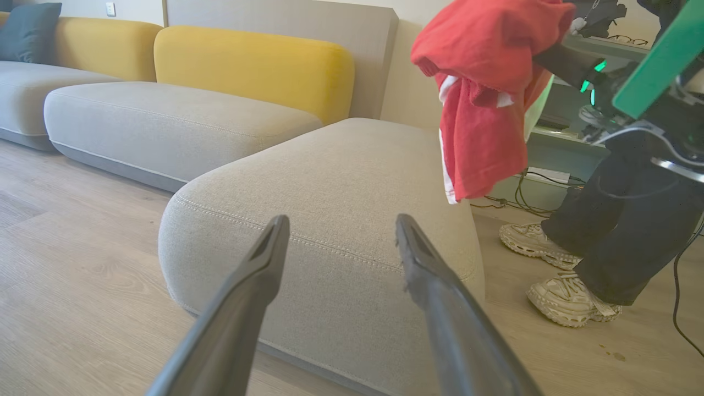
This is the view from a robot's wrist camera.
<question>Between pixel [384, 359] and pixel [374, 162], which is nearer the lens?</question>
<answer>Out of pixel [374, 162] and pixel [384, 359], closest to the camera is pixel [384, 359].</answer>
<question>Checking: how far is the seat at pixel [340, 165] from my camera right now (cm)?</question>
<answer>Along the camera's viewing axis, the seat at pixel [340, 165] is 61 cm out.</answer>
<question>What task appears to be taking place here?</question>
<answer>A red cloth is being held up by what looks like a robotic gripper beside the sofa, perhaps to move or tidy it.</answer>
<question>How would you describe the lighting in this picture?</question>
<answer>Bright and slightly hazy</answer>
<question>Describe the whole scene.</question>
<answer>A grey sofa with yellow backrests stands on a light wood-look floor, with two dark gripper fingers in the foreground. On the right, a red cloth with white parts hangs from what looks like a robotic gripper. A person in dark trousers and light sneakers stands behind the equipment, near some cables.</answer>
